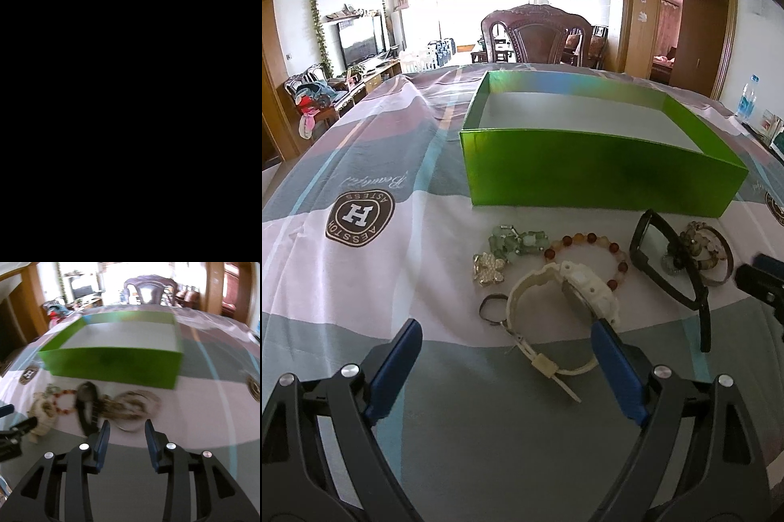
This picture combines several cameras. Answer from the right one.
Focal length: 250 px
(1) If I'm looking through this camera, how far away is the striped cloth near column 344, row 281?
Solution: around 15.7 cm
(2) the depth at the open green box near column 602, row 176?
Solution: around 17.9 cm
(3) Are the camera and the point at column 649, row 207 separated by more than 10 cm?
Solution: yes
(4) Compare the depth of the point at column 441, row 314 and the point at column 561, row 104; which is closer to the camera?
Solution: the point at column 441, row 314
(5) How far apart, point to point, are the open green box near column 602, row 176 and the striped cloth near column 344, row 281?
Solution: around 21.9 cm
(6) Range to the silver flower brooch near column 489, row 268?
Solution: around 17.1 cm
